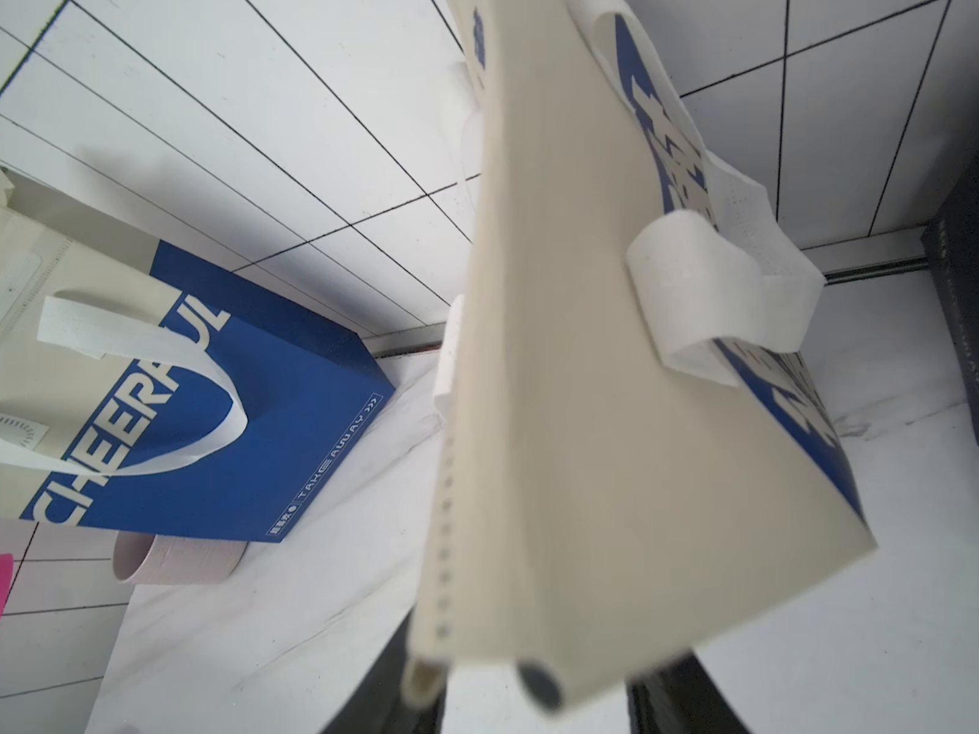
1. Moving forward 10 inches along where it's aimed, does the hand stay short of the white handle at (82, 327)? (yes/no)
no
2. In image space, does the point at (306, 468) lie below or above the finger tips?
The point at (306, 468) appears above the finger tips in the photo.
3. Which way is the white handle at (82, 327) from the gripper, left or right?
Left, I think.
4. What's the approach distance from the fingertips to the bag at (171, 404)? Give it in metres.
The bag at (171, 404) is 0.192 metres ahead.
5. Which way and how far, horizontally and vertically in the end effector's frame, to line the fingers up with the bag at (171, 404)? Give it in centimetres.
Move 27.0 centimetres left and 6.9 centimetres down.
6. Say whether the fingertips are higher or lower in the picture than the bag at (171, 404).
The fingertips are lower in the picture.
